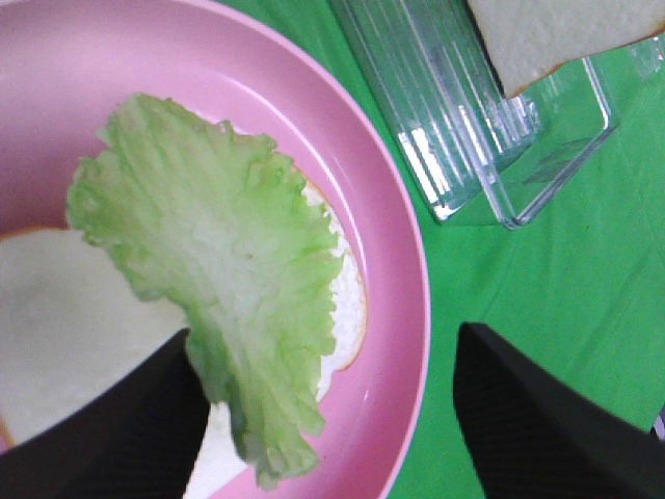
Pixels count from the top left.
[request] What is the true 3D distance from the surface at (x=661, y=291) to the surface at (x=396, y=408) in millimetres?
[reply] About 326 millimetres.
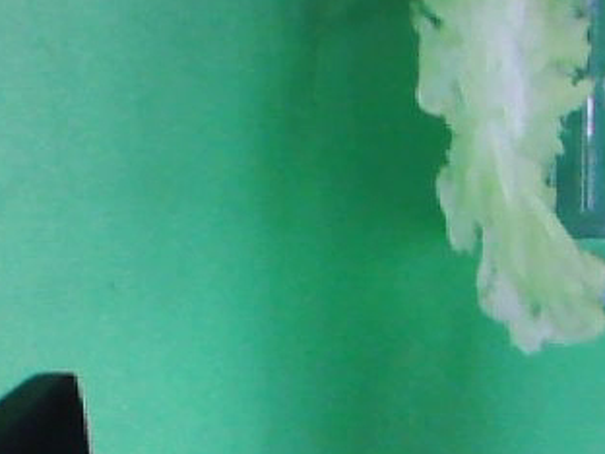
[request] What is the true 3D distance from the surface at (x=10, y=227) to the surface at (x=559, y=103) in millimetres?
[reply] About 149 millimetres.
